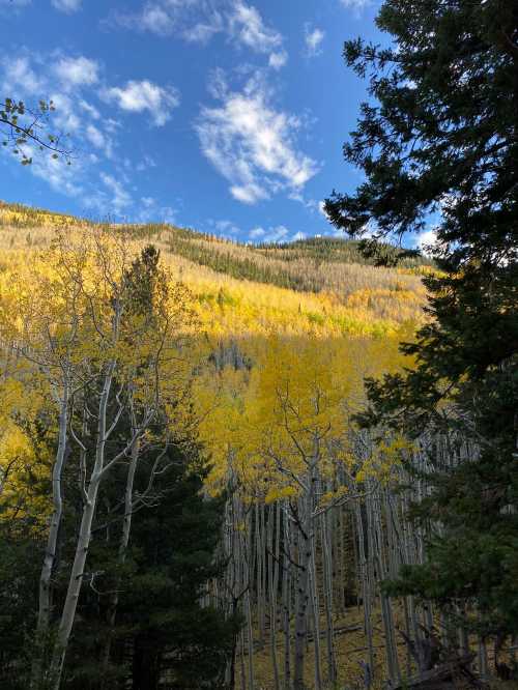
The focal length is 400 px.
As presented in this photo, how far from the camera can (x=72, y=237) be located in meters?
8.70

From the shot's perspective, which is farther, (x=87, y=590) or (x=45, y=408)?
(x=45, y=408)

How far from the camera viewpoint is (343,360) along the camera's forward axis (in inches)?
738

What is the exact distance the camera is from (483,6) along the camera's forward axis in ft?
13.4

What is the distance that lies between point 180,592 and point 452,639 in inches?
276

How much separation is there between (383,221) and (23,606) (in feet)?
32.9

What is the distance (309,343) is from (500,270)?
19.1ft

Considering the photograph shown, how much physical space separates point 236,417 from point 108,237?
8268 millimetres

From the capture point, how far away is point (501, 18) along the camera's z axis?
157 inches

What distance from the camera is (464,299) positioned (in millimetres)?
4824

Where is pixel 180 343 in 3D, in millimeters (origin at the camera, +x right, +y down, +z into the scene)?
(-1826, -36, 9336)

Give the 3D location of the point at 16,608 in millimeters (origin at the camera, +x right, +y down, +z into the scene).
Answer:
(-4961, 5384, 8164)

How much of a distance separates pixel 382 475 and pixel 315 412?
2.87 m

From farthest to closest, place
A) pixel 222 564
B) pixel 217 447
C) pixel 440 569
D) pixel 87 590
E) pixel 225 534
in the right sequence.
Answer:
pixel 225 534 → pixel 217 447 → pixel 222 564 → pixel 87 590 → pixel 440 569

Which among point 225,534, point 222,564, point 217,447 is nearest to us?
point 222,564

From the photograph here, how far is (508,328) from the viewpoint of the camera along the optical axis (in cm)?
431

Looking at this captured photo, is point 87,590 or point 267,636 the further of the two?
point 267,636

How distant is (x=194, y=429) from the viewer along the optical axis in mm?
11297

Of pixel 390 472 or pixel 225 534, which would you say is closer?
pixel 390 472

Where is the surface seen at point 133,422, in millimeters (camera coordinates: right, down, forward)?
(-2590, 1588, 8227)

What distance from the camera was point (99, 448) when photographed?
7379 millimetres

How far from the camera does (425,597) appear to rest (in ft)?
10.2

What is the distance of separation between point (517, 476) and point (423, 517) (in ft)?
4.56
